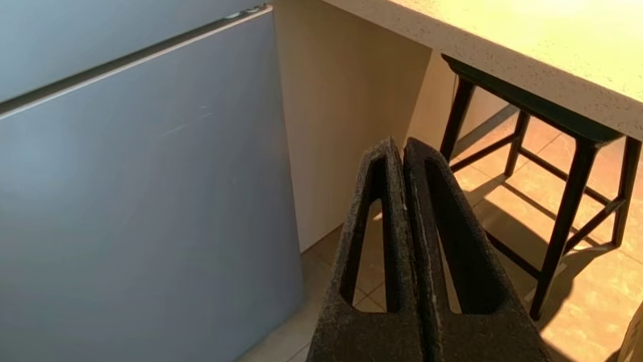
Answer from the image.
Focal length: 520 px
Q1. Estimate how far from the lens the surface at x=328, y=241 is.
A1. Somewhere near 139.2cm.

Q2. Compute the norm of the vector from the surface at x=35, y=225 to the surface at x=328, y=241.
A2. Roughly 81.6cm.

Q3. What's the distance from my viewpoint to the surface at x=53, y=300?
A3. That's 75.3cm.

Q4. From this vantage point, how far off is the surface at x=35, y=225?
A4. Roughly 67.7cm.

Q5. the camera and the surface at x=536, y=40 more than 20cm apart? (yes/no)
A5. Yes.

